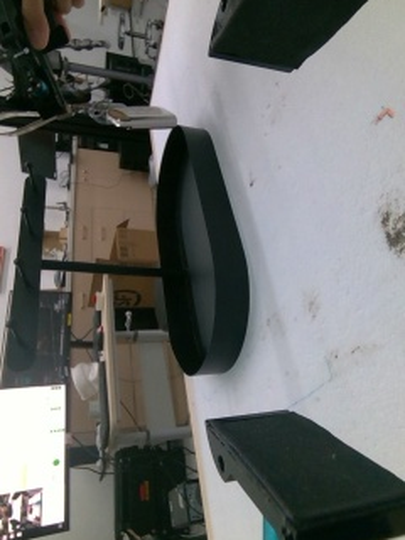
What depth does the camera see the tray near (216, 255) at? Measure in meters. Around 0.312 m.
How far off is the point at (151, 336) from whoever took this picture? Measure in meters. Around 2.073 m.
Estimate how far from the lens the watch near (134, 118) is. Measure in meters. Around 0.403 m.
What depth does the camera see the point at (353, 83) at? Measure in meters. Around 0.203 m.
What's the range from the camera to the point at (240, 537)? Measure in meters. Around 0.312 m.
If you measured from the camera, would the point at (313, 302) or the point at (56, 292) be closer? The point at (313, 302).
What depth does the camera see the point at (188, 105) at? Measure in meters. Around 0.529 m.
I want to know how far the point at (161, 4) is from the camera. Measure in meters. Around 2.953 m.
